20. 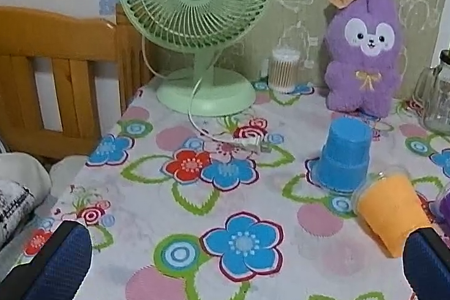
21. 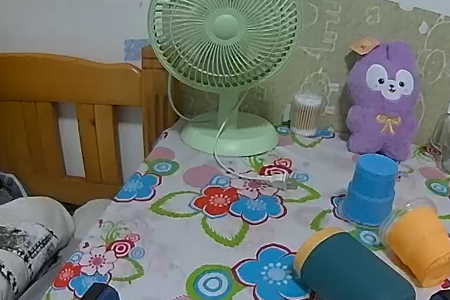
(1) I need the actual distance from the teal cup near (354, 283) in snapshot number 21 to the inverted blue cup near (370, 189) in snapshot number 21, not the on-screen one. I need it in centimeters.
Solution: 15.8
